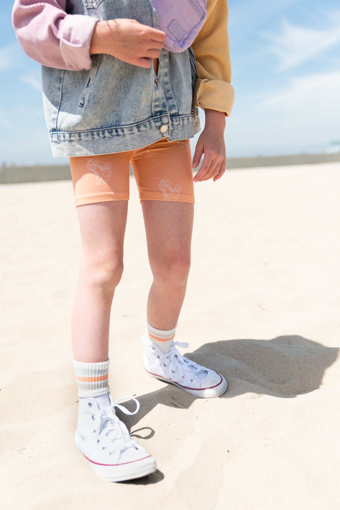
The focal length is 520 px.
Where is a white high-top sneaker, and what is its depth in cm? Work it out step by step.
Location: (110, 440)
Edges: (83, 399), (133, 477)
Span in the image = sqrt((133 - 83)**2 + (477 - 399)**2) = 93 px
Actual span ~ 16.3 cm
Distance from the camera = focal length * actual span / span in the image = 520 * 16.3 / 93 = 91.1 cm
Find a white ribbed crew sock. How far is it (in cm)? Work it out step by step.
Location: (91, 378)
Edges: (90, 396), (93, 363)
Span in the image = sqrt((93 - 90)**2 + (396 - 363)**2) = 33 px
Actual span ~ 6.1 cm
Distance from the camera = focal length * actual span / span in the image = 520 * 6.1 / 33 = 96.1 cm
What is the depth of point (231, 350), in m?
1.299
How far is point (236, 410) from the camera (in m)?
1.038
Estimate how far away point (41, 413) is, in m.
1.075
